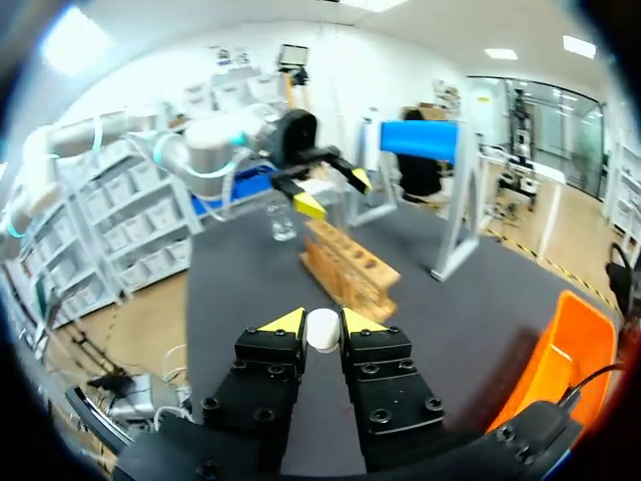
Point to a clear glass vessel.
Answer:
[282, 220]

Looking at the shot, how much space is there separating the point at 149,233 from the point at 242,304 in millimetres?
1930

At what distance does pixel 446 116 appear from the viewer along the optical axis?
308.2 cm

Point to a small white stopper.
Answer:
[324,334]

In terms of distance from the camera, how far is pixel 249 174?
6.998 feet

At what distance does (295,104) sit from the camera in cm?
215.2

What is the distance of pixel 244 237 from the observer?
0.63 meters

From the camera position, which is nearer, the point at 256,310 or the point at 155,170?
the point at 256,310

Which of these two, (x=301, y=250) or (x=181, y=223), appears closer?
(x=301, y=250)

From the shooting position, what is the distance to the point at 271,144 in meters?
0.31

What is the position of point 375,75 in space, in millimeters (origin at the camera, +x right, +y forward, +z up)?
(765, 2480, 2398)

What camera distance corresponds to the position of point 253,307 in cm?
37.5

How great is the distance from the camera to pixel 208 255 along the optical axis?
1.885 feet

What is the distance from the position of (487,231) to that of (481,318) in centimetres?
193.5

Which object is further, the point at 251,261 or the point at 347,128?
the point at 347,128

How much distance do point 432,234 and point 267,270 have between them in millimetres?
404

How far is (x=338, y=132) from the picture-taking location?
2591 mm

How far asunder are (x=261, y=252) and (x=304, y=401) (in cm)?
40.1

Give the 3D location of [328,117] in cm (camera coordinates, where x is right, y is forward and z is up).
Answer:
(4.4, 244.5, 150.2)
